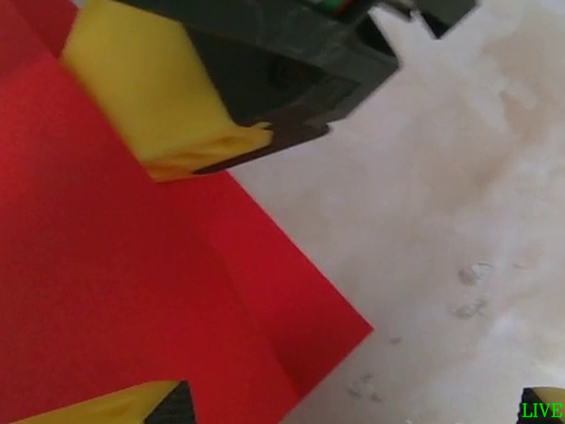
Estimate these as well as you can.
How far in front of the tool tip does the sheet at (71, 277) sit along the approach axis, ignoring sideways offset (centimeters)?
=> 3.7 centimetres.
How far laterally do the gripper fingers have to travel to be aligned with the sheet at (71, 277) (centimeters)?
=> 6.7 centimetres to the left.
